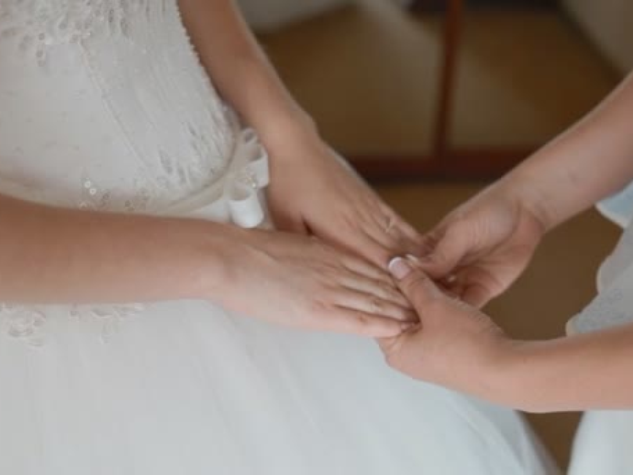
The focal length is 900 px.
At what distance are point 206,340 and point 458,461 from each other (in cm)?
27

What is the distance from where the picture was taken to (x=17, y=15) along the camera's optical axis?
2.51 feet

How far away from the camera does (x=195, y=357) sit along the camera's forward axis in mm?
831

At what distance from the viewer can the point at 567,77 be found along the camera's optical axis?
232 centimetres

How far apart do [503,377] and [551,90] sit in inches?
68.1

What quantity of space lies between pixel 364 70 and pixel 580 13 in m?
0.57

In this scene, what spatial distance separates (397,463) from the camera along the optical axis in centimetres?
84

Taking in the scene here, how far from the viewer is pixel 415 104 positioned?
2299mm

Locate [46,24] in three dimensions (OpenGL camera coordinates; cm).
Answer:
(-23, 18, -78)

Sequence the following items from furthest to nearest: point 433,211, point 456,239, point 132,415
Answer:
1. point 433,211
2. point 456,239
3. point 132,415

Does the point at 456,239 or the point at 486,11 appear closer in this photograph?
the point at 456,239

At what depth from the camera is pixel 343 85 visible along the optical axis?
2329 mm

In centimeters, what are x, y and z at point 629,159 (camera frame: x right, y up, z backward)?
(35, 9, -98)

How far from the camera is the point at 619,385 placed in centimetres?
68

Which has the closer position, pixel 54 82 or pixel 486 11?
pixel 54 82

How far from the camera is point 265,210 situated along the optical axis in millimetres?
964

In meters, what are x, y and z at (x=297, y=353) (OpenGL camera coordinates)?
(-0.02, -0.11, -0.88)

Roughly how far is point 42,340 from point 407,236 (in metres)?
0.40

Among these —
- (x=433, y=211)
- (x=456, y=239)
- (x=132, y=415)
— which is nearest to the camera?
(x=132, y=415)

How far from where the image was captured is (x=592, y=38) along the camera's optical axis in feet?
7.53

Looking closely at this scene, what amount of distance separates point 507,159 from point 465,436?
1.47 meters

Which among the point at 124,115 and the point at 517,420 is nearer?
the point at 124,115

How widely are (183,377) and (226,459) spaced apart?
0.28ft
